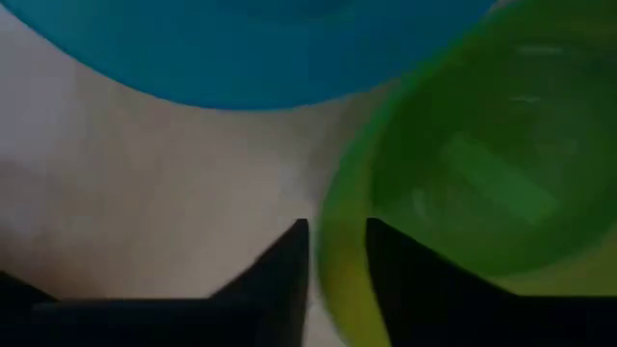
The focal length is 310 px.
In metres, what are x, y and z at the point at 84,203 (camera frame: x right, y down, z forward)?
(-0.109, 0.013, 0.148)

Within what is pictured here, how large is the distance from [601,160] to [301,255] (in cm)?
11.3

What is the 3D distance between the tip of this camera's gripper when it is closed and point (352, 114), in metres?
0.042

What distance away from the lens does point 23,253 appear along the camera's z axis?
16.9cm

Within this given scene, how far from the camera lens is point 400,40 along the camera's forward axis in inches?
3.62

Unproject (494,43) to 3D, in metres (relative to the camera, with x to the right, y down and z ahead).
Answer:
(0.057, -0.041, 0.096)

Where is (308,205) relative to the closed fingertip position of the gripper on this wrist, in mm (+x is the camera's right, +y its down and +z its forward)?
(-11, -7, 24)

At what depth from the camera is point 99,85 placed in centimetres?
12.0

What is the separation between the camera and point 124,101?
122 millimetres

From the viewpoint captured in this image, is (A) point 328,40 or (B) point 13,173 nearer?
(A) point 328,40

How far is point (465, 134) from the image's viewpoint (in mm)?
111

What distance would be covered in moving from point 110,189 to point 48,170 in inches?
1.17

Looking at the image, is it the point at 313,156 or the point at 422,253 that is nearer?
the point at 422,253

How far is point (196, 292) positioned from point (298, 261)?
11.9 cm

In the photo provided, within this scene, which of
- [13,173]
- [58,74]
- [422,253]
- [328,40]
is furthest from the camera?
[13,173]

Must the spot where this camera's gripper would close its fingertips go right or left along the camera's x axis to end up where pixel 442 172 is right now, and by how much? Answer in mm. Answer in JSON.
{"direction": "right", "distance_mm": 40}

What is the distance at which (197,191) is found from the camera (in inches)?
5.40

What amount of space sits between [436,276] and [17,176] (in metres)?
0.184

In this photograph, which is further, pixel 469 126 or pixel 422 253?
pixel 469 126

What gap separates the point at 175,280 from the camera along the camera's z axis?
0.539 ft

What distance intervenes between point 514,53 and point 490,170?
4.1 centimetres

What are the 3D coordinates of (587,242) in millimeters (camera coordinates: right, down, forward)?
(109, 26, 122)

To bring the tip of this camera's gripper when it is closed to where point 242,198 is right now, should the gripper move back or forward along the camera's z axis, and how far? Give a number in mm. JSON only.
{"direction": "forward", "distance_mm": 26}

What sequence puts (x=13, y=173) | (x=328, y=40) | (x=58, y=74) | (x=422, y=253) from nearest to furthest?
1. (x=422, y=253)
2. (x=328, y=40)
3. (x=58, y=74)
4. (x=13, y=173)

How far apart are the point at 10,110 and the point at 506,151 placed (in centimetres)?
19.9

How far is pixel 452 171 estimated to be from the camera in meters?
0.117

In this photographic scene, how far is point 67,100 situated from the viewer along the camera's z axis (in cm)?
12.5
